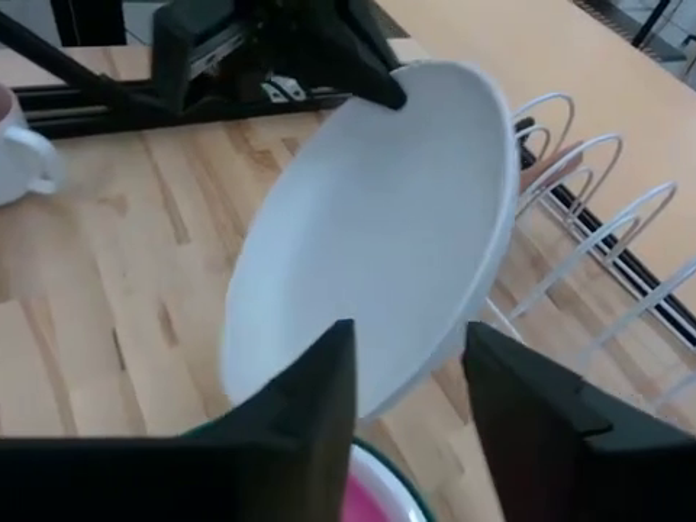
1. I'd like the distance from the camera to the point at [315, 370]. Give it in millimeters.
78 millimeters.
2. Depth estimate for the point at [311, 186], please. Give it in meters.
0.291 meters.
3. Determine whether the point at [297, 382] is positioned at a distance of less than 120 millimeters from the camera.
Yep.
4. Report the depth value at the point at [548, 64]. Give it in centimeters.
100.4 centimeters.
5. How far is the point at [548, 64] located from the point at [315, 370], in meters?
1.122 meters.
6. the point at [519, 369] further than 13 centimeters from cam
Nope.
